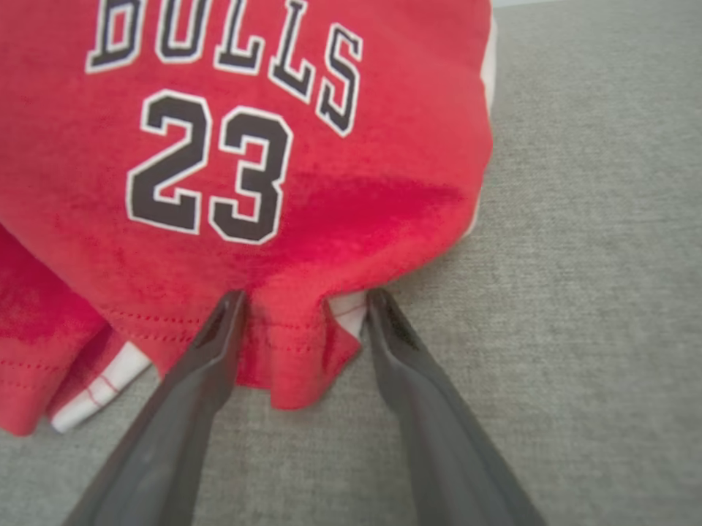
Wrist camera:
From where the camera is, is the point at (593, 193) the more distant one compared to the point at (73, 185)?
yes
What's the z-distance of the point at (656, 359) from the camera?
3.5 in
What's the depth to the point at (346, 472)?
3.3 in
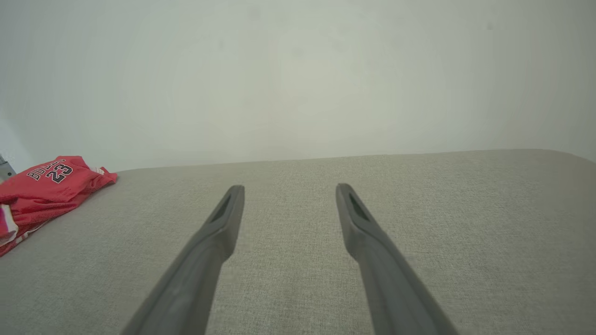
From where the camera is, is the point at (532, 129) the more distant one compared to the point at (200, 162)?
no
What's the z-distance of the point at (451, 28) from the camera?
17.8 in
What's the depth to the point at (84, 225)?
13.4 in
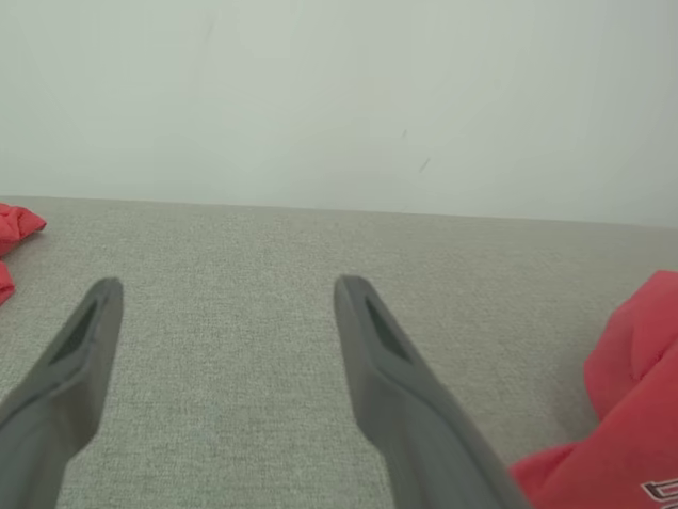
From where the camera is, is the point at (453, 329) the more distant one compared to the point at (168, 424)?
yes
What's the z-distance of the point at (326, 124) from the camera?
24.6 in
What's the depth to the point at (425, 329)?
12.6 in
